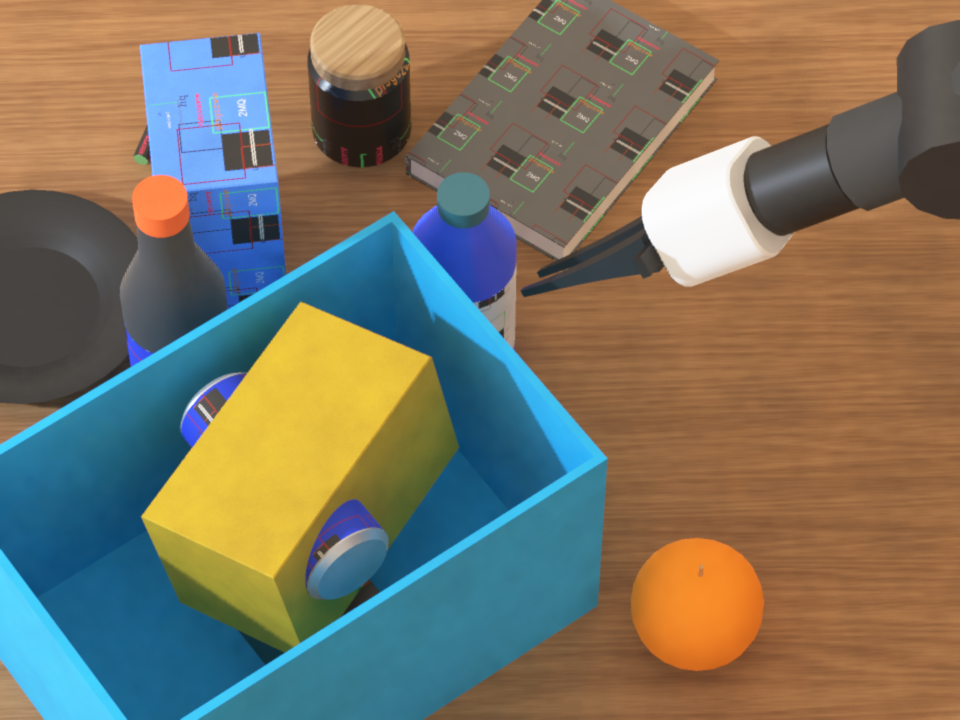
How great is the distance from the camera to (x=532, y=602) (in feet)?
6.310

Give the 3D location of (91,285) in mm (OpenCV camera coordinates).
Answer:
(-239, -46, 2100)

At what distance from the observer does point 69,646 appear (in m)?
1.782

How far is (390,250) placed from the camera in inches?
76.68

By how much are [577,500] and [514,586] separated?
0.068 m

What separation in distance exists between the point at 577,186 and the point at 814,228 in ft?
0.494

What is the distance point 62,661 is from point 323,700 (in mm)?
144

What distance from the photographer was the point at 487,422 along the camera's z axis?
1.966 m

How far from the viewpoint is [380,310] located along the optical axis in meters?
1.992

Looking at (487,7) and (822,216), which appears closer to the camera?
(822,216)

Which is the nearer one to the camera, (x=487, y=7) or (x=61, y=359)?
(x=61, y=359)

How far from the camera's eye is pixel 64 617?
1.979 meters

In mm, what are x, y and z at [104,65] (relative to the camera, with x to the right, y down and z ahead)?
(-241, -189, 2194)

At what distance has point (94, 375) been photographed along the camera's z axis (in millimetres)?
2050

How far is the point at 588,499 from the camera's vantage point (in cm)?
186.7

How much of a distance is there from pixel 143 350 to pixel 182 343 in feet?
0.231

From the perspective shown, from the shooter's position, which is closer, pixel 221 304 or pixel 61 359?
pixel 221 304
